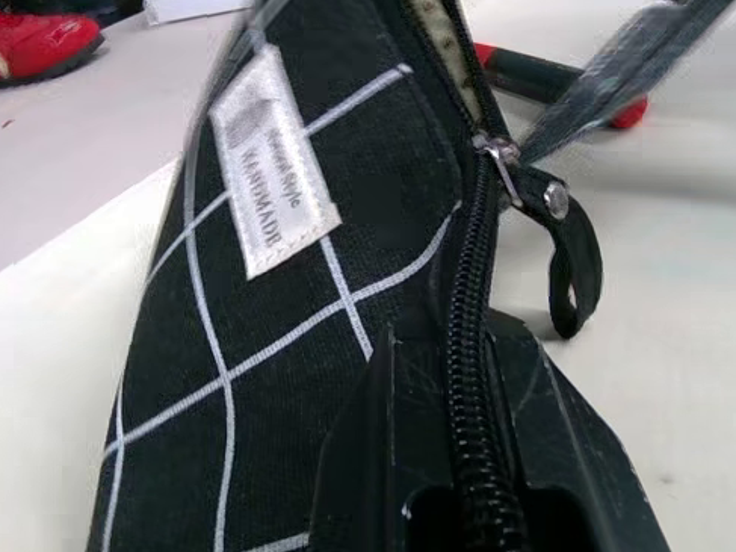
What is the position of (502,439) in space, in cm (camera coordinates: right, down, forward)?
(1.5, 1.8, 6.5)

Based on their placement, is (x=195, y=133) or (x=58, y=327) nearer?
(x=195, y=133)

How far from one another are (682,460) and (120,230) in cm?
26.0

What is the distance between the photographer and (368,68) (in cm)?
12.9

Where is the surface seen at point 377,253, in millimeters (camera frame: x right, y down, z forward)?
(2, -4, 115)

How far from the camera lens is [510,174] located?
4.30 inches

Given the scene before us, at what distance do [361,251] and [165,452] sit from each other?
0.209 ft

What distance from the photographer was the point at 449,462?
2.47 inches

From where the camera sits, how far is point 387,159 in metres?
0.120

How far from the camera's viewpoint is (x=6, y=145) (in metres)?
0.442

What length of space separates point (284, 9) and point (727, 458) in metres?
0.156

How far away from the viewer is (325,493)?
0.064m

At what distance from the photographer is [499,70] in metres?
0.309

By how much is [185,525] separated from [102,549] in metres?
0.030

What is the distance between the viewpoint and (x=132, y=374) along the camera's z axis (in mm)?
157

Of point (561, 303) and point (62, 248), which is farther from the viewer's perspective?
point (62, 248)

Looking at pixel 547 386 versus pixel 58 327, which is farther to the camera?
pixel 58 327

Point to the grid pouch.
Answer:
(281, 372)
